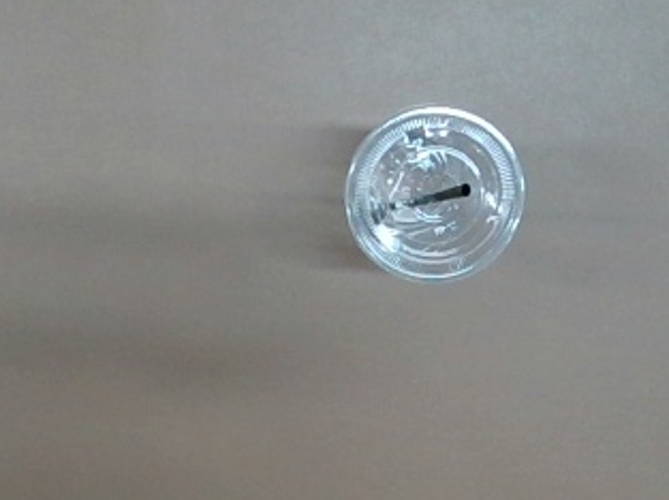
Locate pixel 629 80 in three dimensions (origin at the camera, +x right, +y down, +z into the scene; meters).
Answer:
(0.204, -0.117, 0.593)

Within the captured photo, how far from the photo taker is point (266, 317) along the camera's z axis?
0.622m

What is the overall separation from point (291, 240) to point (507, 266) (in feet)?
0.523

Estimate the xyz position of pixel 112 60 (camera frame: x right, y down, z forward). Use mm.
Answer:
(-160, -135, 592)

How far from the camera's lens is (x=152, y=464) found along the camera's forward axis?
2.109ft

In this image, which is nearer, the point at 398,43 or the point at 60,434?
the point at 398,43

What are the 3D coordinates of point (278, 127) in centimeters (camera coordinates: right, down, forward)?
(-4.1, -8.8, 59.9)

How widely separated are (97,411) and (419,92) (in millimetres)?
344

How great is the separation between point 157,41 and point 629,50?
1.079 feet

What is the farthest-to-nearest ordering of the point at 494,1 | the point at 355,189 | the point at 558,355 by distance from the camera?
the point at 558,355, the point at 494,1, the point at 355,189

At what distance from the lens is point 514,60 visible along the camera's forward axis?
59.1 cm

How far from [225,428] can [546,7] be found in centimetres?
38.6

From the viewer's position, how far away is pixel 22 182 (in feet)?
1.990

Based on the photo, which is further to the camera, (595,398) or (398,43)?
(595,398)

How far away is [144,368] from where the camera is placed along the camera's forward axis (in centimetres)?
63.0

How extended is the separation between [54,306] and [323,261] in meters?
0.209

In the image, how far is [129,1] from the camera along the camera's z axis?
0.585 meters

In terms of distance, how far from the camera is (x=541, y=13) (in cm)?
58.6

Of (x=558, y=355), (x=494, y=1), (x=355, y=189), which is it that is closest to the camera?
(x=355, y=189)

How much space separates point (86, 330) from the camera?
24.59 inches

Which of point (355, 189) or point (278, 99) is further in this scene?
point (278, 99)

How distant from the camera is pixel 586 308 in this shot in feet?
2.034

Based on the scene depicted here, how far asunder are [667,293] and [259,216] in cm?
30.4
